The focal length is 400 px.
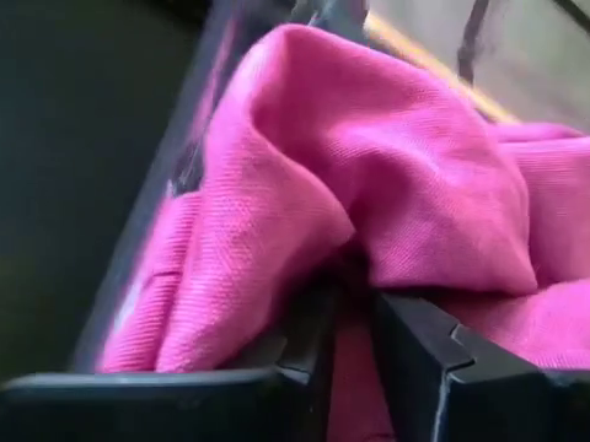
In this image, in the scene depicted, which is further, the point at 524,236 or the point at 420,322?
the point at 524,236

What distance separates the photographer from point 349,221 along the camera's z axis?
0.087m

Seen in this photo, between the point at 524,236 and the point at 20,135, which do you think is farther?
the point at 20,135

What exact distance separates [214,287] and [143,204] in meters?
0.074

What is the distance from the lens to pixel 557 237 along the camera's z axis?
0.100 m

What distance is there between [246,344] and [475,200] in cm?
5.7

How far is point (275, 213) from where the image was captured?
0.249ft

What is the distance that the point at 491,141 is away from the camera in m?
0.092

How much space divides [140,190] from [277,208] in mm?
75

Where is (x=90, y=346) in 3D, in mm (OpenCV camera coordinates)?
(-62, 38, 124)

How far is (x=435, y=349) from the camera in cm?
6.3

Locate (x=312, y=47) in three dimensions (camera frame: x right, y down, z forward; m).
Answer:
(0.004, -0.038, 0.086)

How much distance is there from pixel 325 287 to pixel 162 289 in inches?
1.42

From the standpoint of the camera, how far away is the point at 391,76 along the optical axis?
8.9 centimetres

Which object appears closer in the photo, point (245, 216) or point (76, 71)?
point (245, 216)

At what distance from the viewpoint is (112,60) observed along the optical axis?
0.133m

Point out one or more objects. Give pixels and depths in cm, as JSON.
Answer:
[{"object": "magenta towel", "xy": [409, 197], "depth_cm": 8.5}]

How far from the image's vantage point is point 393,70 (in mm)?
89
